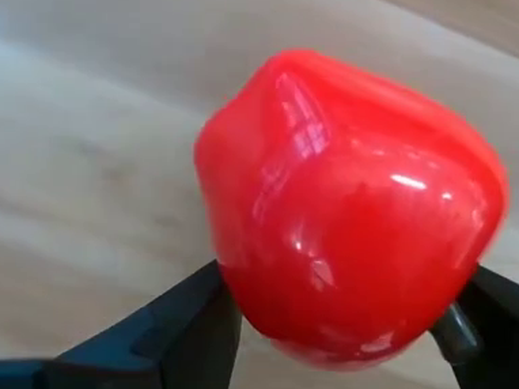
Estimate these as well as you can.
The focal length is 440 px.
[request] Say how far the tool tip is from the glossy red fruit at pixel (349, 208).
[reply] 40 millimetres
